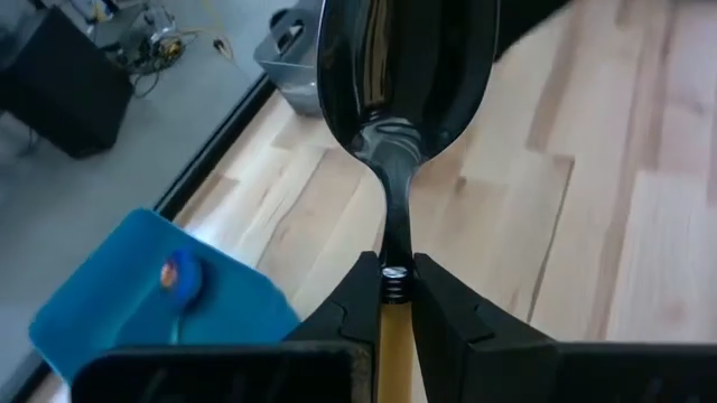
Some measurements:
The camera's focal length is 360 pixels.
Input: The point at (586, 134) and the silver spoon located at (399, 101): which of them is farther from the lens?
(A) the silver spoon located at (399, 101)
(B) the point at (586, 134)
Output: B
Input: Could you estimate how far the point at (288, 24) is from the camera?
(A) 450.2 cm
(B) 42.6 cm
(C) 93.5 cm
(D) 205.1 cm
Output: B
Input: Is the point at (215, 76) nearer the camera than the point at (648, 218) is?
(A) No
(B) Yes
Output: A
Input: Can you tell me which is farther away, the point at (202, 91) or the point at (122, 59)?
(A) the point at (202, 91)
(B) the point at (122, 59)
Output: B
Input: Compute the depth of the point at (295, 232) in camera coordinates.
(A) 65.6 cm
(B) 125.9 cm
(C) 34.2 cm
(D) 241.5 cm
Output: C
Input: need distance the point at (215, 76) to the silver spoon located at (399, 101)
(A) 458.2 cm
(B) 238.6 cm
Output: B
